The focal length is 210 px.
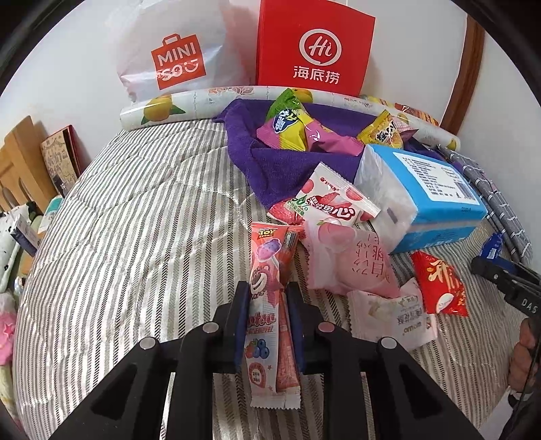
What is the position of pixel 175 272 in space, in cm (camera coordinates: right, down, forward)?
(-6.4, 2.6, 13.3)

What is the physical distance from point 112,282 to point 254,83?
1.448 ft

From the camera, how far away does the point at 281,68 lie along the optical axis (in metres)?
0.302

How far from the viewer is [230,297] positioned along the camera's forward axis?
124mm

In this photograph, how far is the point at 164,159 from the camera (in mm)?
230

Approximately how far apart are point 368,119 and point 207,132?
11.97 inches

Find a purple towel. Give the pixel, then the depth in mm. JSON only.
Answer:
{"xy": [270, 162], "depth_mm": 171}

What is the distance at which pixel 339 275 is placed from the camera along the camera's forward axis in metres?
0.119

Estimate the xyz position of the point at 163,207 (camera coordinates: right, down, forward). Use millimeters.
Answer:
(-95, -25, 172)

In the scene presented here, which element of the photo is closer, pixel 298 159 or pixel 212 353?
pixel 212 353

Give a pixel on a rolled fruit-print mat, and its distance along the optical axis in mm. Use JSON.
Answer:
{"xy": [163, 108], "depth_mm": 273}

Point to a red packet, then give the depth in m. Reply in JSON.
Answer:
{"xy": [439, 287], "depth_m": 0.107}

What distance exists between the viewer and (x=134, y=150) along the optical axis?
0.249 m

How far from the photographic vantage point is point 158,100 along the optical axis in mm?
266

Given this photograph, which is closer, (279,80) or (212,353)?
(212,353)

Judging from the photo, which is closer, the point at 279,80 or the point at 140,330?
the point at 140,330

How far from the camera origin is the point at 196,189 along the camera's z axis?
0.192 meters

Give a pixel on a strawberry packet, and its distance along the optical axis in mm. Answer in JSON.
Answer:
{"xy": [334, 202], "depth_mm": 165}

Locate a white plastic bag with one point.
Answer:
(176,57)

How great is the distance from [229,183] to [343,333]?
17.1 cm

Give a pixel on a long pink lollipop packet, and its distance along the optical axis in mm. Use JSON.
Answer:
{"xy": [267, 304], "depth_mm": 98}

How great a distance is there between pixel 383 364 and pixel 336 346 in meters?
0.019

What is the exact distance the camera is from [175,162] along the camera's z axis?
0.224m
